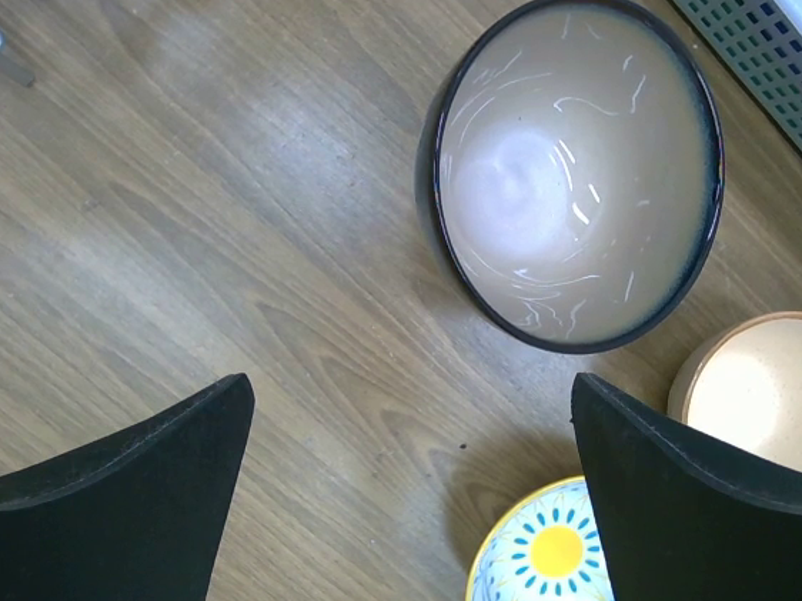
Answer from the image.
camera range to the tan bowl at (x=784, y=396): 32cm.
distance from fingertips to the dark-rimmed cream bowl at (x=572, y=167): 13cm.
the yellow-and-blue bowl at (x=555, y=576) sideways correction: 8cm to the right.
tool tip to the yellow-and-blue bowl at (x=555, y=576) along axis: 1cm.
the tan bowl at (x=784, y=396) lateral position vs fingertips: 21cm to the right.
